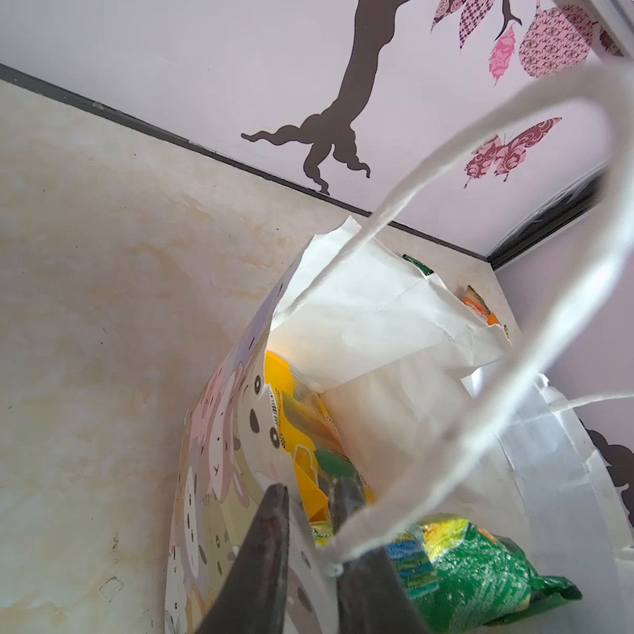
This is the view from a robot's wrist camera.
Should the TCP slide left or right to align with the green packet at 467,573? right
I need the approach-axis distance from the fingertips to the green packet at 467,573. 3.0 centimetres
